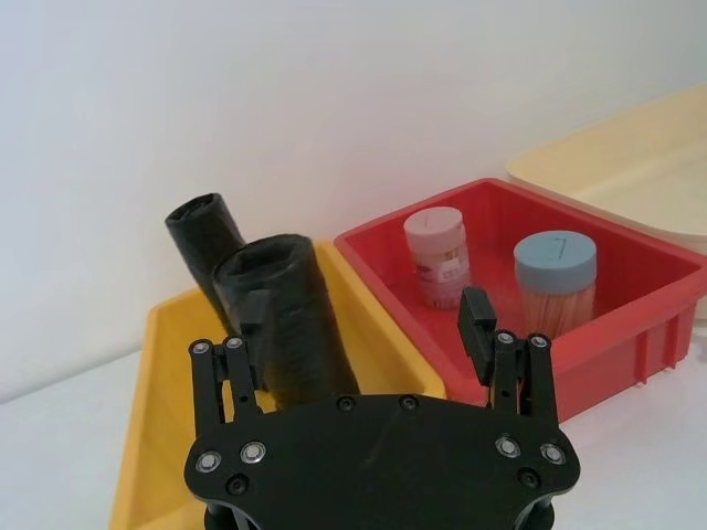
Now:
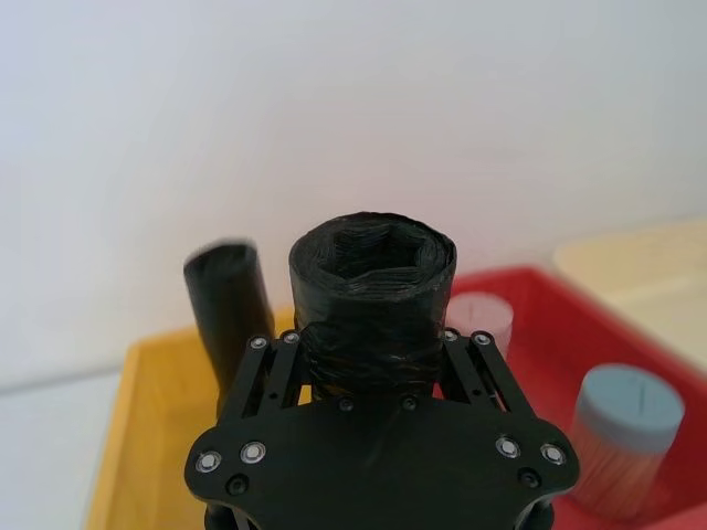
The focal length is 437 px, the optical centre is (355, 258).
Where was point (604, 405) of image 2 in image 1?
[530, 261]
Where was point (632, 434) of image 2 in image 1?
[555, 278]
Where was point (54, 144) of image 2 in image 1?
[52, 159]
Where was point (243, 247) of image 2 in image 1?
[211, 196]
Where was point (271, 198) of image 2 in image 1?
[243, 168]
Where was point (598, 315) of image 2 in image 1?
[540, 201]
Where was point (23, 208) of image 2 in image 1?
[41, 218]
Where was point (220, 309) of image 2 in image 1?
[201, 248]
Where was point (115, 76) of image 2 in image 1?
[87, 91]
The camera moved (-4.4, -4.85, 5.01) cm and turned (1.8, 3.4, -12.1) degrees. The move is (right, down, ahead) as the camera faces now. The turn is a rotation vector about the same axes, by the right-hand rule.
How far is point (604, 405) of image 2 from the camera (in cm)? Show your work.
In image 1: (530, 261)
Lens distortion: small
Corrected for the turn = (530, 261) rotated by (-1.8, -3.4, 12.1) degrees = (495, 308)
Shift in x = 495 - 604 = -109 px
Pixels from centre = 495 - 355 = 140 px
Depth = (focal length * move right - pixels from centre * move ahead) / shift = (437 * (-4.4) - 140 * 5.01) / (-109) = (-1922.8 - 701.4) / (-109) = -2624.2 / (-109) = 24.1 cm
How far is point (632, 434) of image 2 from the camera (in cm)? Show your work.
In image 1: (555, 278)
Lens distortion: small
Corrected for the turn = (555, 278) rotated by (-1.8, -3.4, 12.1) degrees = (515, 329)
Shift in x = 515 - 632 = -117 px
Pixels from centre = 515 - 355 = 160 px
Depth = (focal length * move right - pixels from centre * move ahead) / shift = (437 * (-4.4) - 160 * 5.01) / (-117) = (-1922.8 - 801.6) / (-117) = -2724.4 / (-117) = 23.3 cm
